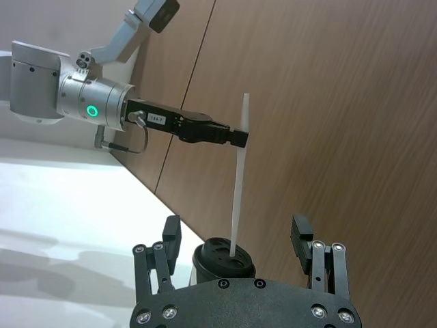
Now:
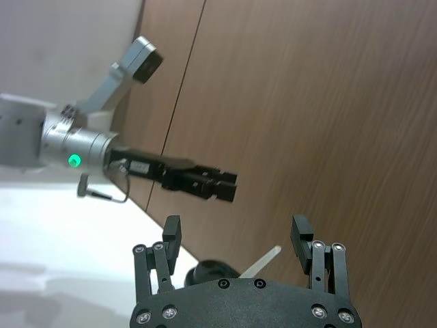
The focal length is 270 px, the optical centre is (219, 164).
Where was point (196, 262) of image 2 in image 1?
[203, 241]
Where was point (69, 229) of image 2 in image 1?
[80, 206]
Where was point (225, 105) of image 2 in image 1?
[237, 89]
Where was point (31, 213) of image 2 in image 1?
[44, 189]
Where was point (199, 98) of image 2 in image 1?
[211, 81]
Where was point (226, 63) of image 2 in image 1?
[240, 46]
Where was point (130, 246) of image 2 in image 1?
[139, 225]
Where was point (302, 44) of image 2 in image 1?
[319, 27]
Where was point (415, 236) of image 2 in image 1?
[424, 223]
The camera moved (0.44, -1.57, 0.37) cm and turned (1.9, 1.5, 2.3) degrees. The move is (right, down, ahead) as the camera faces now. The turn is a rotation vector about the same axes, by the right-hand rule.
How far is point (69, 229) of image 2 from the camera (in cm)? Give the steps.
Match in image 1: (80, 206)
Lens distortion: small
With the camera's turn undone = (80, 206) rotated by (-1.9, -1.5, -2.3) degrees = (72, 222)
Shift in y = 222 - 229 = -7 px, too small to triangulate
Depth by eye ~ 56.7 cm
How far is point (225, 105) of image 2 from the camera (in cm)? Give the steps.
Match in image 1: (237, 89)
Lens distortion: small
With the camera's turn undone = (237, 89) rotated by (-1.9, -1.5, -2.3) degrees = (227, 98)
Shift in y = 98 - 105 = -7 px, too small to triangulate
Depth by eye ~ 58.7 cm
